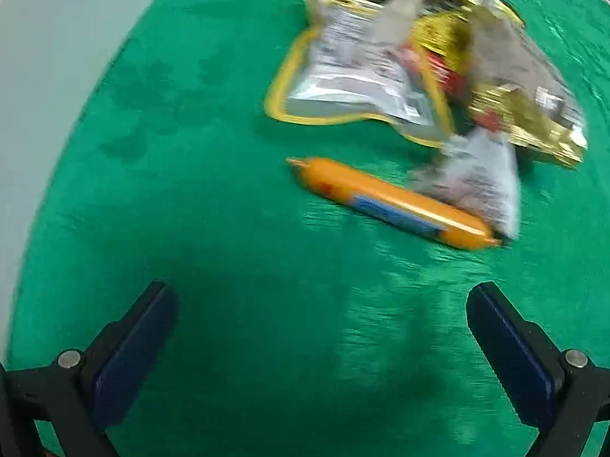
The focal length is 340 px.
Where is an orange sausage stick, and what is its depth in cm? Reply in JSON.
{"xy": [394, 205], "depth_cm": 14.7}
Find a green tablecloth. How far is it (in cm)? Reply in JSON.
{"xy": [216, 117], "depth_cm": 18.2}
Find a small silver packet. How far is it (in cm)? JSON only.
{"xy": [477, 177], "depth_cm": 14.2}
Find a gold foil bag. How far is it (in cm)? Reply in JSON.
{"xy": [521, 83], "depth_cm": 14.9}
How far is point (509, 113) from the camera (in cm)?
15.1
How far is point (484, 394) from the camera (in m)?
0.116
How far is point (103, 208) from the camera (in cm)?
14.6
